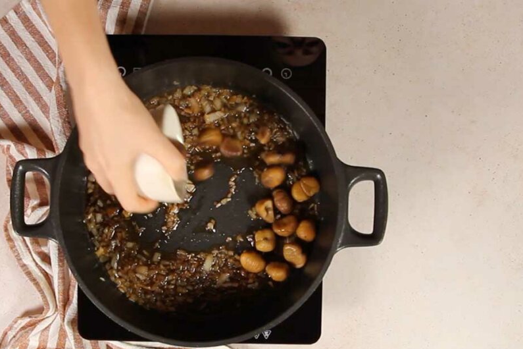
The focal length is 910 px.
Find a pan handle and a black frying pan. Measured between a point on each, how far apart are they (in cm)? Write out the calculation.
Pan handle: pixel (377, 212), depth ≈ 92.3 cm
Black frying pan: pixel (237, 319), depth ≈ 103.5 cm
Difference across the image ≈ 18.8 cm
Depth difference = 103.5 - 92.3 = 11.2 cm
Total distance = √(difference across the image² + depth difference²) = √(18.8² + 11.2²) = 21.9 cm
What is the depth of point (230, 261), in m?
1.036
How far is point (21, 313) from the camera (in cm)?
108.3
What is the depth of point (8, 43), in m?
1.057
